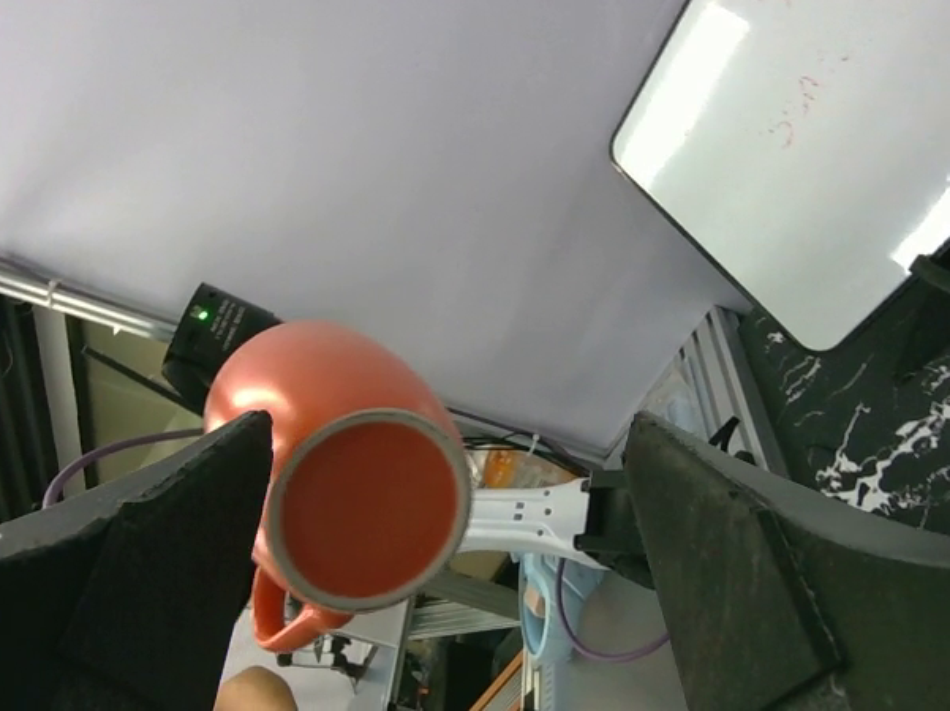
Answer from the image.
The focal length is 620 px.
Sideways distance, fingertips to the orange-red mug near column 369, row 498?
Roughly 0.8 in left for the orange-red mug near column 369, row 498.
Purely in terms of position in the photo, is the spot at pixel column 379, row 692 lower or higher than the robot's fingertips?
The spot at pixel column 379, row 692 is lower in the photo.
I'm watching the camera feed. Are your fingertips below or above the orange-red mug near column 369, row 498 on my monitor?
The fingertips appear above the orange-red mug near column 369, row 498 in the 2D image.
